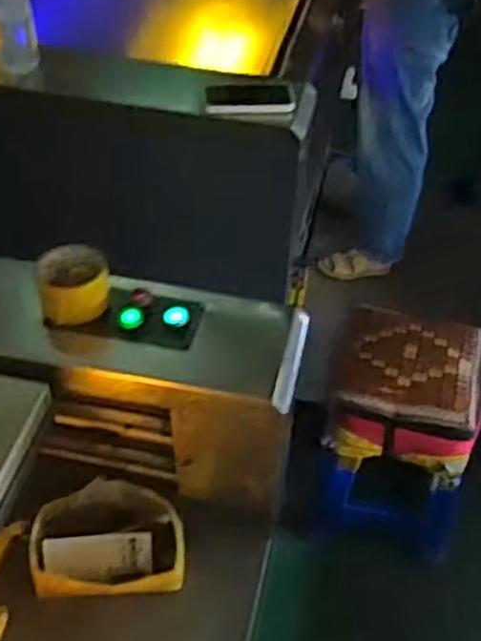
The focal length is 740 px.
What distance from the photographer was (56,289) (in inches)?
35.01

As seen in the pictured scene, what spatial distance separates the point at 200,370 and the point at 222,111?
1.478 feet

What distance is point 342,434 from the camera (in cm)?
162.0

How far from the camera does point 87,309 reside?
895 mm

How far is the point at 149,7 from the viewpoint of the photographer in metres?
2.109

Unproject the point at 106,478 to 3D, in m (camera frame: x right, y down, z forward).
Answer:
(-0.186, 0.223, 1.017)

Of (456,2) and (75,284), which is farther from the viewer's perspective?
(456,2)

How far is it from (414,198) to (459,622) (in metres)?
1.184

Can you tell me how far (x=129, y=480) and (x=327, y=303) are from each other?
154.9 centimetres

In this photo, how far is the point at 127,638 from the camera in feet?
3.090

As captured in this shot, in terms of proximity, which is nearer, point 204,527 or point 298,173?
point 204,527

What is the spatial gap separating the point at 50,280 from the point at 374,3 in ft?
4.455

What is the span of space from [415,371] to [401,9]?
895 mm

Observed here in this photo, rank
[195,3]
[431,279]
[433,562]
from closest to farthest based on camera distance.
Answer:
[433,562], [195,3], [431,279]

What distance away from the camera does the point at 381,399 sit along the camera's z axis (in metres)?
1.557

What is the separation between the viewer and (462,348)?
1617 millimetres

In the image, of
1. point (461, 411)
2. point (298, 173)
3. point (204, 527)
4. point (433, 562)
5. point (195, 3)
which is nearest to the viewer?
point (204, 527)

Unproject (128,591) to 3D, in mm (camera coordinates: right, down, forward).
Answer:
(-148, 361, 950)

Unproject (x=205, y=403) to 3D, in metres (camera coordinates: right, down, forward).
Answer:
(-0.039, 0.097, 0.844)

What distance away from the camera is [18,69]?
1302 mm

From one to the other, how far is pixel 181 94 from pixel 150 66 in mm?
158

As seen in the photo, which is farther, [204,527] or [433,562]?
[433,562]

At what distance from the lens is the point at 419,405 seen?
152.5 centimetres
